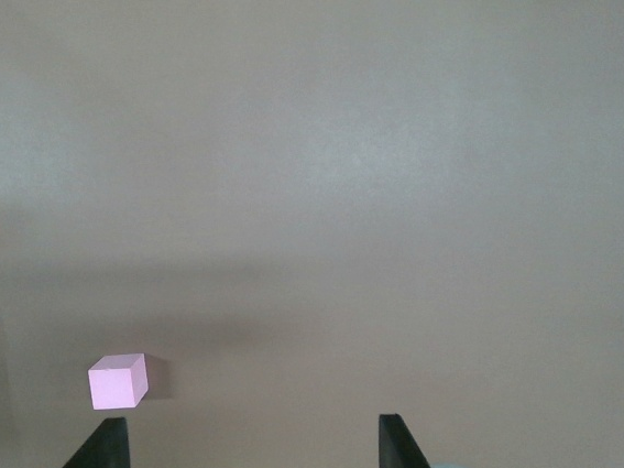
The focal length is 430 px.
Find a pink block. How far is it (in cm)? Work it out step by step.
Pixel: (118, 377)
Edge pixels: (90, 384), (147, 379)
Size in the image = √((147 − 90)² + (384 − 379)²) = 57 px
Actual size ≈ 7.9 cm
Distance = focal length × actual size / size in the image = 430 × 7.9 / 57 = 59.6 cm
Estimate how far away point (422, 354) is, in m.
0.641
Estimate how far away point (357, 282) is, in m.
0.628
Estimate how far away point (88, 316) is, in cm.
64.9
